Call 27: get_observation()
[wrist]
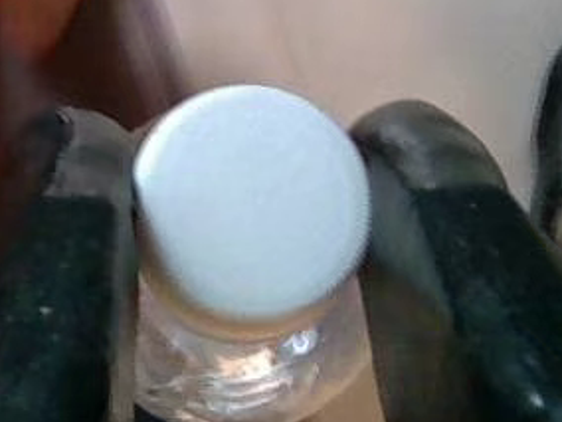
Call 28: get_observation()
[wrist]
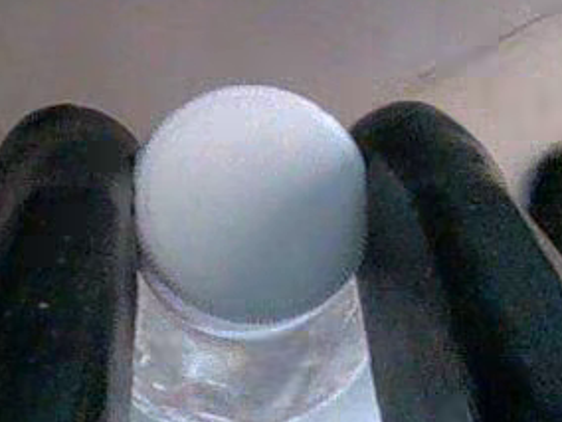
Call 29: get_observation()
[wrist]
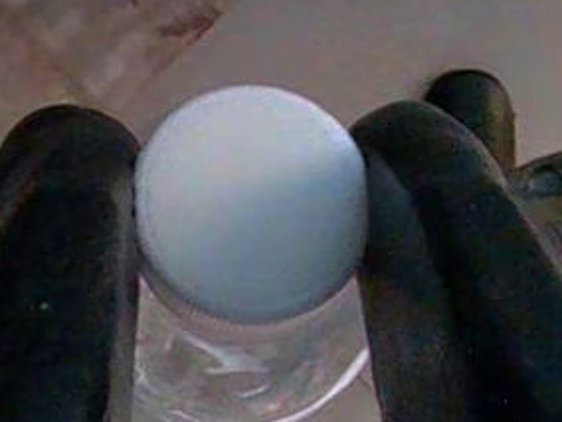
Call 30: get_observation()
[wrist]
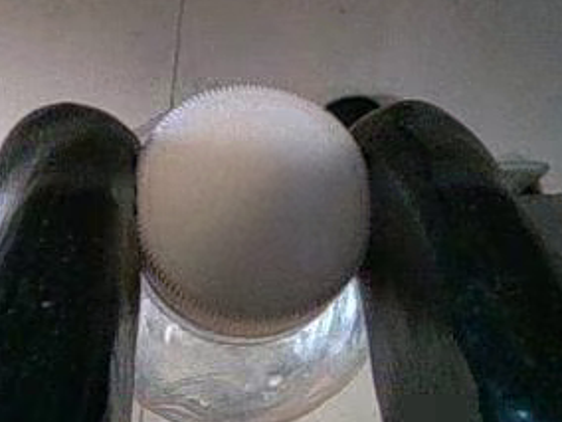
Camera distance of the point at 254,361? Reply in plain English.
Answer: Its depth is about 10.4 cm.
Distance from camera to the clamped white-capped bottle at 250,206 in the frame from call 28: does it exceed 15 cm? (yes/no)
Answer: No.
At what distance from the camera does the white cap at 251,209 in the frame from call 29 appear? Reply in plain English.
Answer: I'd say 8.9 cm.
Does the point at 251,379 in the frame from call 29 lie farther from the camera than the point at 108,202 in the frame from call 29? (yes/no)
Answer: Yes.
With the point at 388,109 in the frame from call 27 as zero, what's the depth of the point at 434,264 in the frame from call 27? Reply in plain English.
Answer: I'd say -2.5 cm.
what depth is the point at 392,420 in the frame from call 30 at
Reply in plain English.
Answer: Depth: 8.9 cm.
